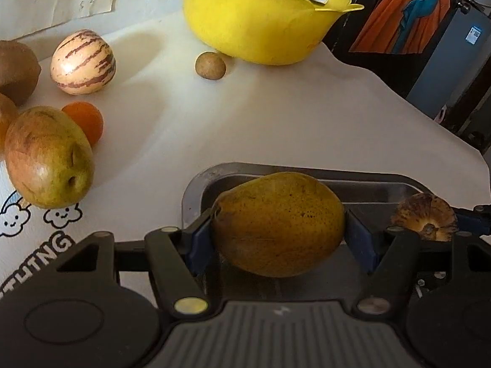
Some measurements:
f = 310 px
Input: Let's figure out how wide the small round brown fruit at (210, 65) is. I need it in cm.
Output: 3.0 cm.
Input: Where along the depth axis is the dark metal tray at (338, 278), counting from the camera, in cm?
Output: 17.6 cm.
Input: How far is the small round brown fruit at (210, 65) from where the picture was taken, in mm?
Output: 280 mm.
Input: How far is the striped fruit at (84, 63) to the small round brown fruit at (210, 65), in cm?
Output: 12.0 cm.
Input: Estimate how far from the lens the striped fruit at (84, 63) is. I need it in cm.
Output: 18.8 cm.
